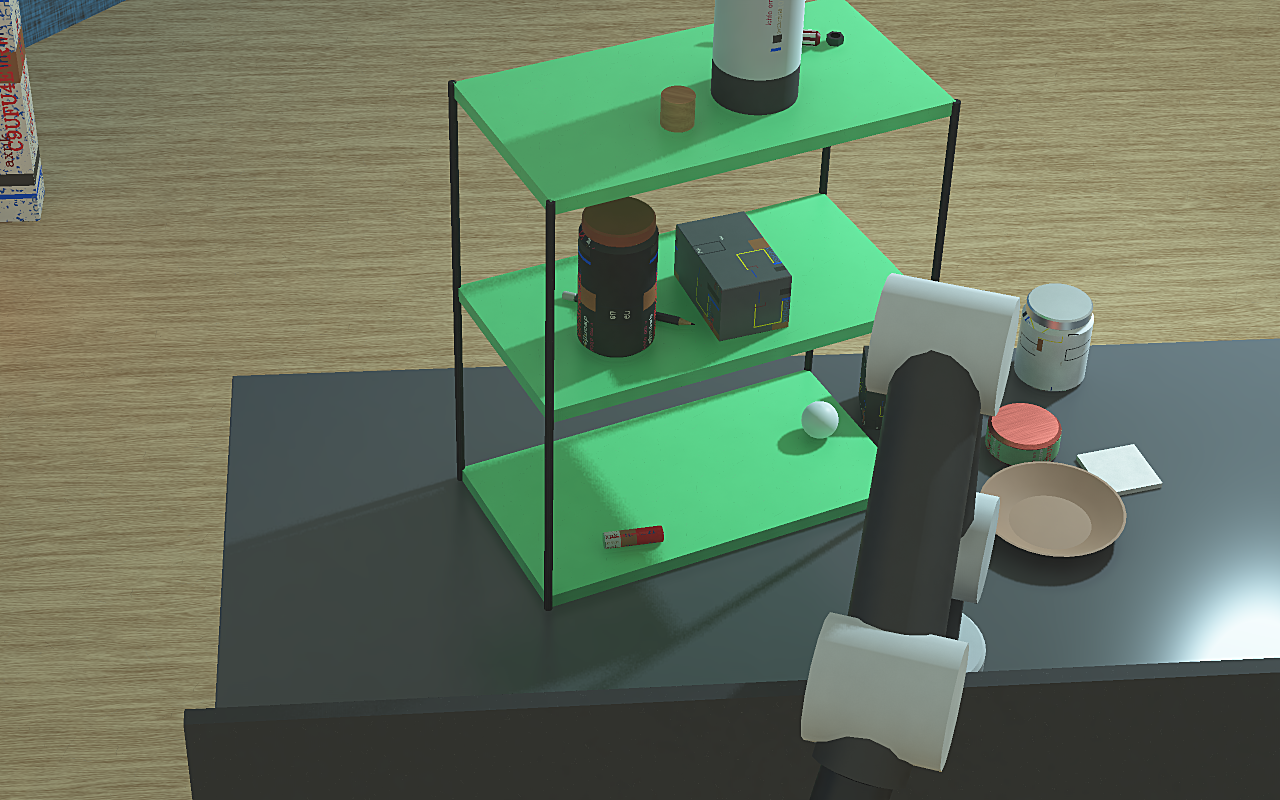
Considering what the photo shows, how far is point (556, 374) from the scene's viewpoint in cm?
259.2

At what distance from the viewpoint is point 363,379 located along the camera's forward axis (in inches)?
118.64

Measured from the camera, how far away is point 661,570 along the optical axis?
275.5 centimetres

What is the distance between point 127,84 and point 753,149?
8.348ft

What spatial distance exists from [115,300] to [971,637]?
79.94 inches

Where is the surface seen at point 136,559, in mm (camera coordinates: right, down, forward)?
(-735, 233, 3711)

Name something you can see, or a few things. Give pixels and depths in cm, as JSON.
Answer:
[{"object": "battery", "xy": [633, 537], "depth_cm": 275.5}]

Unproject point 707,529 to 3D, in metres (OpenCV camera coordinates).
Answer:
(0.074, 0.142, 2.792)

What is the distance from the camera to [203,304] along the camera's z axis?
165.81 inches

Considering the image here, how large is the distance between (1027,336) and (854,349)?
3.833ft

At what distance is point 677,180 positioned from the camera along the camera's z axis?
8.022 feet

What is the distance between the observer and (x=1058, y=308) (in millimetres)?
2981

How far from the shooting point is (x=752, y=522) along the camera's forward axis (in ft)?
9.196

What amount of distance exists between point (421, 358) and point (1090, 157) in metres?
1.344

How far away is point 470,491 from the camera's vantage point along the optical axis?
2854mm

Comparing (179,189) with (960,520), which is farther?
(179,189)

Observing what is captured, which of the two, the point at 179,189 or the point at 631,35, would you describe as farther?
the point at 631,35

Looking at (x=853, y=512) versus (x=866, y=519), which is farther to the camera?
(x=853, y=512)
